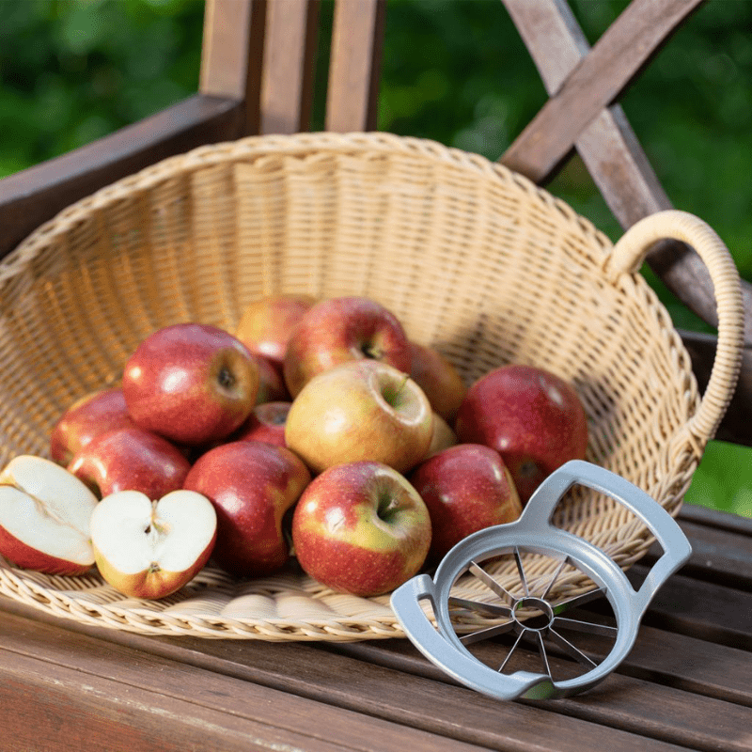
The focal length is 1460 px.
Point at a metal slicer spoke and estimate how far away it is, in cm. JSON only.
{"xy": [480, 606], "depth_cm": 73.2}
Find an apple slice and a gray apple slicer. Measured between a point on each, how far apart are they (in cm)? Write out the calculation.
Apple slice: at (152, 540), depth: about 76.7 cm
Gray apple slicer: at (532, 599), depth: about 73.7 cm
Difference in the image plane: about 19.8 cm
Depth difference = 76.7 - 73.7 = 3.0 cm
Distance = sqrt(difference in the image plane^2 + depth difference^2) = sqrt(19.8^2 + 3.0^2) = 20.0 cm
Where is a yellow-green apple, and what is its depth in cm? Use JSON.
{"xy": [360, 418], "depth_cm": 81.3}
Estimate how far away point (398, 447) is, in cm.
81.9
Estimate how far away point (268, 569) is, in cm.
81.9
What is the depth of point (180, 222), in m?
1.002
